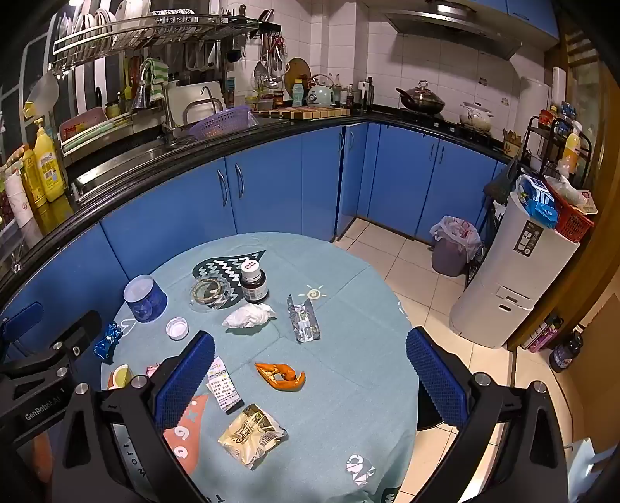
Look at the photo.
Report the depth value at the lined trash bin @ (453, 248). Use cm. Answer: About 118.6 cm.
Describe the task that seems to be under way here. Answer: Apparently clearing litter off a table
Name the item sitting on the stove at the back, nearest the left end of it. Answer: A cooking pot with a lid
Estimate how far from the lens the orange wrapper @ (281, 376) is. Use cm. Answer: About 29.9 cm.
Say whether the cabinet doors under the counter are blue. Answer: Yes, they're blue.
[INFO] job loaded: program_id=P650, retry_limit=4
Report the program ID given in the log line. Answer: The program ID is P650.
